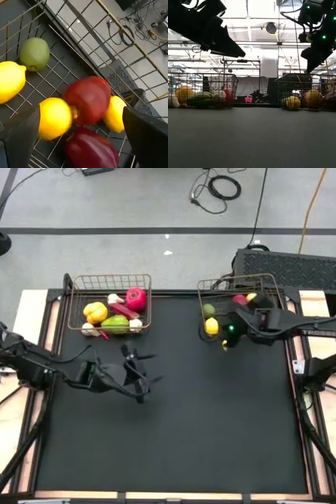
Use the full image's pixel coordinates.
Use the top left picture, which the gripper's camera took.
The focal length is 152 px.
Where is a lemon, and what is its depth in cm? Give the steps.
Pixel: (2, 82)
Opposite edges: (1, 103), (2, 61)
Span in the image = sqrt((2 - 1)^2 + (103 - 61)^2) = 42 px
Actual span ≈ 5.8 cm
Depth = focal length * actual span / span in the image = 152 * 5.8 / 42 = 21.0 cm
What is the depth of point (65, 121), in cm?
22.2
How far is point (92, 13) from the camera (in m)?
1.86
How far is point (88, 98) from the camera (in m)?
0.24
